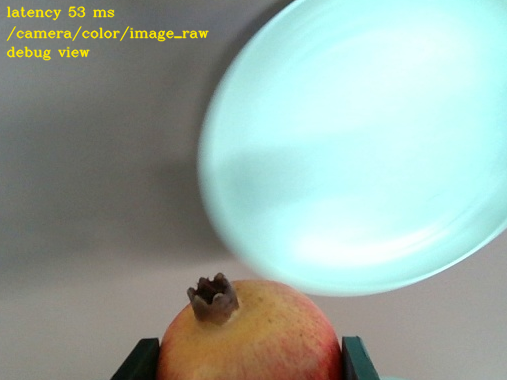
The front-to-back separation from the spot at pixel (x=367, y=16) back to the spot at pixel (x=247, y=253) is 6.9 centimetres.
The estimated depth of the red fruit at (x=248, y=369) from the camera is 12.0 centimetres.
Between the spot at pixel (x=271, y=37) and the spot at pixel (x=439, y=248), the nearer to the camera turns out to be the spot at pixel (x=271, y=37).
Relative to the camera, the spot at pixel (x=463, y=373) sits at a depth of 40.3 centimetres.
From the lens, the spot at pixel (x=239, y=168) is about 25.0 centimetres away.
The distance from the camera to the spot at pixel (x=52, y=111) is 23.4 centimetres.
